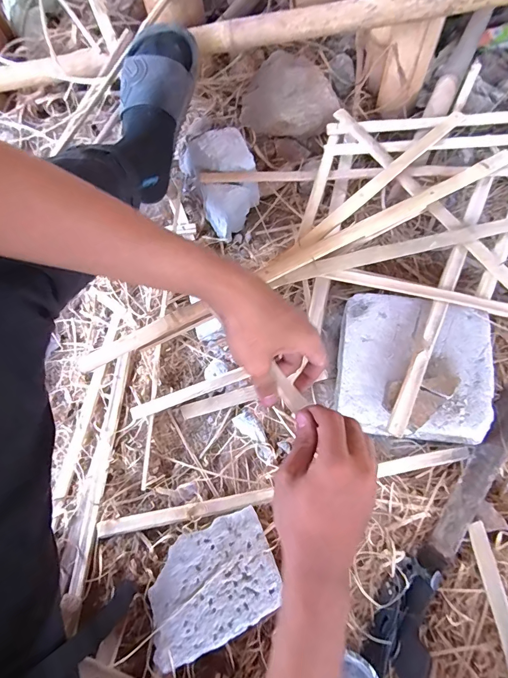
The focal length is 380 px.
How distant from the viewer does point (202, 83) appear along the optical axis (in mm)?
790

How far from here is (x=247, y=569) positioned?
0.445m

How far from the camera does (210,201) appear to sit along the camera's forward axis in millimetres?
684

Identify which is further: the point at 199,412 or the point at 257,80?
the point at 257,80

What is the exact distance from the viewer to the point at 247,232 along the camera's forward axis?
708 mm

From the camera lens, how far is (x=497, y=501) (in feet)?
1.622

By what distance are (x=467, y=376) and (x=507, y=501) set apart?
6.61 inches

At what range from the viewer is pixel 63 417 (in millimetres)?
584

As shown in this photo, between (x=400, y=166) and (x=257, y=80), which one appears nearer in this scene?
(x=400, y=166)

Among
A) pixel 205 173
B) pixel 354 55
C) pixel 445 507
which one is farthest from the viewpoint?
pixel 354 55

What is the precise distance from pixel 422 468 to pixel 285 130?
0.645 m

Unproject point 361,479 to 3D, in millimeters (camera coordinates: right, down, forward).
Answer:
(87, 113, 302)

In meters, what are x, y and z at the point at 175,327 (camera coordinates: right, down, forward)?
(-0.104, -0.015, 0.496)

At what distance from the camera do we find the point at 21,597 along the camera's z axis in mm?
322

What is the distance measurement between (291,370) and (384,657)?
36.7 cm

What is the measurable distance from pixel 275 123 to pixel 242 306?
56.9 centimetres

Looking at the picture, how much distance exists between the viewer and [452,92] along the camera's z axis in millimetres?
741

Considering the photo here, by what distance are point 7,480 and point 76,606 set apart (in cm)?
30.2

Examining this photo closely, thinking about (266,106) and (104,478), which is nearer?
(104,478)

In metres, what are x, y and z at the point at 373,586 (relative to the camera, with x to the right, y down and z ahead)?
(0.154, 0.318, 0.482)

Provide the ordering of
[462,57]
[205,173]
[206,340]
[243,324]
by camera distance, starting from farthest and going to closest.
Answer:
[462,57]
[205,173]
[206,340]
[243,324]

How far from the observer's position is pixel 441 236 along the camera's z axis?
56.8 cm

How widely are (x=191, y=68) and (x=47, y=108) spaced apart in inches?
16.42
